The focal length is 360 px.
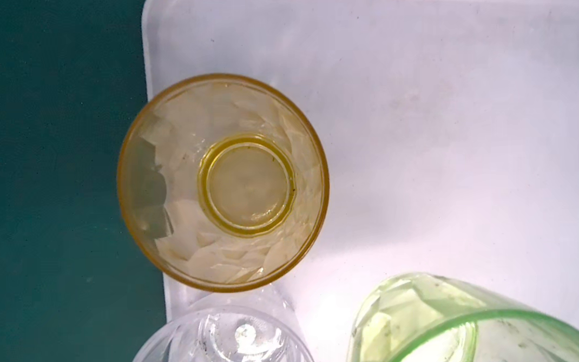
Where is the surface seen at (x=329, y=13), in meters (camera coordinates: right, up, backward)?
(0.028, 0.100, -0.244)

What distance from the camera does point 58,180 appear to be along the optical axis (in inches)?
9.67

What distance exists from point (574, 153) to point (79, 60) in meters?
0.34

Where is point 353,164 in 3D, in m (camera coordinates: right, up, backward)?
(0.044, 0.009, -0.243)

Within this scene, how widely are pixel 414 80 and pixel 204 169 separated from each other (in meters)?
0.15

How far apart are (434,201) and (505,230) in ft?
0.19

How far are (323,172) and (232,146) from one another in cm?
9.8

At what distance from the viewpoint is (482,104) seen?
0.24 meters

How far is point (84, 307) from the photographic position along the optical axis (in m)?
0.24

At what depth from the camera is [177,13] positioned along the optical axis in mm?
242

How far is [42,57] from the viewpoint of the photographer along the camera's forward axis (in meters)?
0.25

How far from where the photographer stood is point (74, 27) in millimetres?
246

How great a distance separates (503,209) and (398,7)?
151 millimetres

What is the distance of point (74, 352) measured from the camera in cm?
24.5

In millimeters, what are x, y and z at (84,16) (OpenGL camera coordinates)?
(-118, 89, -246)

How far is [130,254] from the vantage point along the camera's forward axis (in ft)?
0.81

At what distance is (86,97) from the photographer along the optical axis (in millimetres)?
246

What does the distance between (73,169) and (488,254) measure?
27.9 cm
